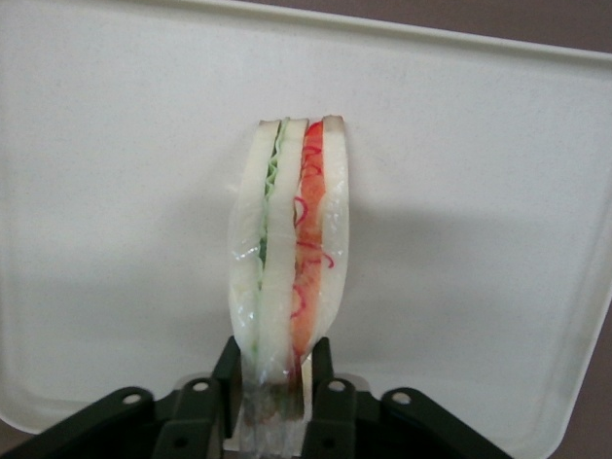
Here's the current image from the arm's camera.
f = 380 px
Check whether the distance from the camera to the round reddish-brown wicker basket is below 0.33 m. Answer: No round reddish-brown wicker basket visible
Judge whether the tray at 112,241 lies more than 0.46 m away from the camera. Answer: No
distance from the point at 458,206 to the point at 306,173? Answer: 0.104 m
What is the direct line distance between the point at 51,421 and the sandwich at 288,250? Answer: 0.223 m
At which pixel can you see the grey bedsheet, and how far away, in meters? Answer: Can't see any grey bedsheet
